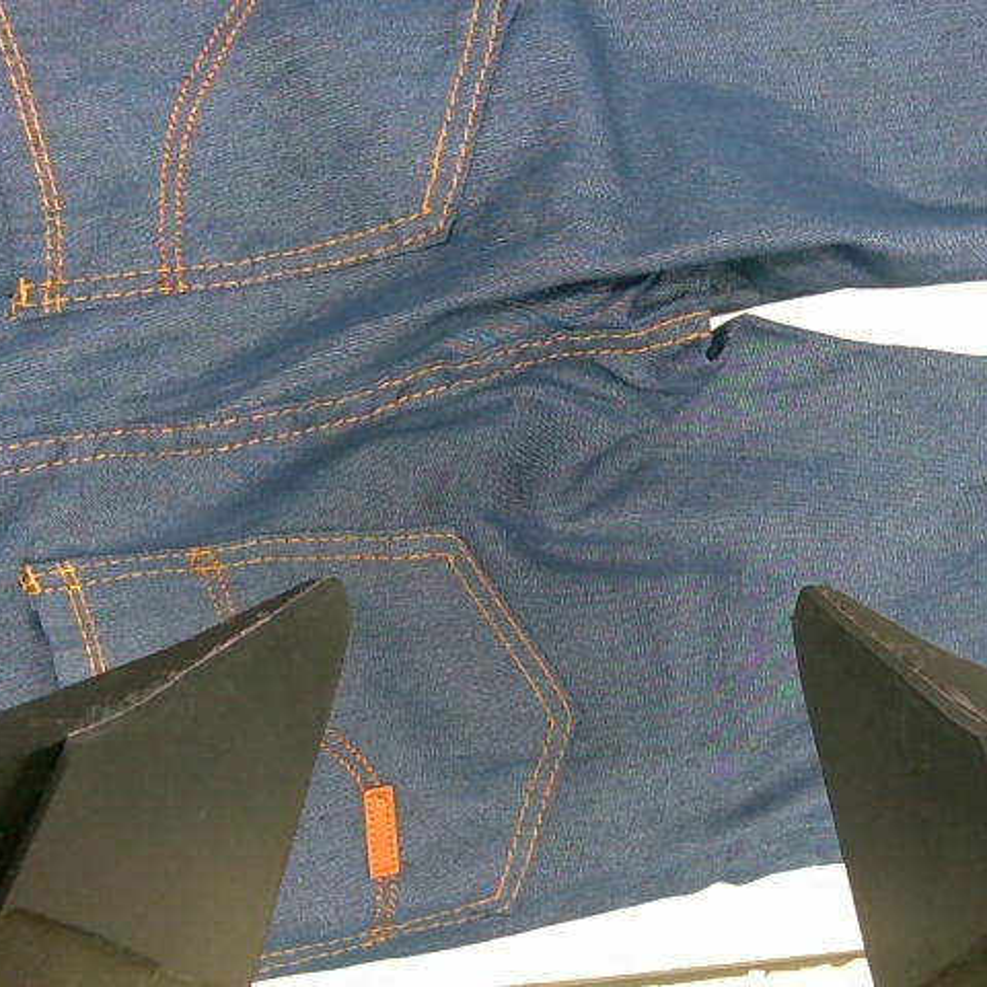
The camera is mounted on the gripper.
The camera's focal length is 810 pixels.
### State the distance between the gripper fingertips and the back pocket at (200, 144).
20.1 cm

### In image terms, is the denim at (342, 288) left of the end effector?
Yes

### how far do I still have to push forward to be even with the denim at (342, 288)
13.8 cm

